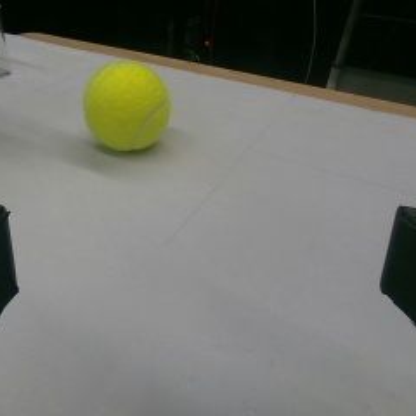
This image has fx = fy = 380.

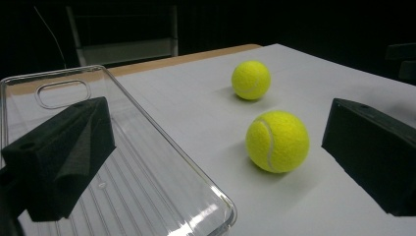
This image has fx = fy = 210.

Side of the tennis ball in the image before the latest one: left.
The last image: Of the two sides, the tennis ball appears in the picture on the right.
